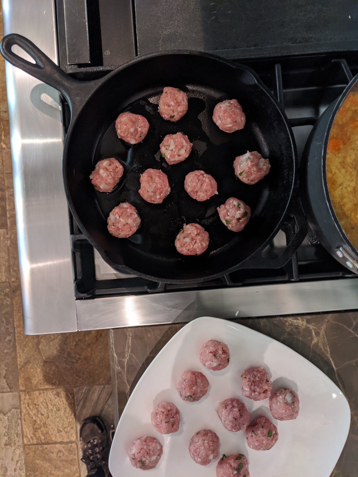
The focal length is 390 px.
The real-world width of the meatball on plate at (204, 447) is close to 4.2 centimeters.
Physically, the skillet handle at (290, 245) is about 8.5 centimeters in length.
To fit around the raw meatball at (251, 167), the fingers should spread 4.3 centimeters.
The real-world distance between the raw meatball at (251, 167) and the skillet handle at (290, 245) is approximately 12.0 centimeters.
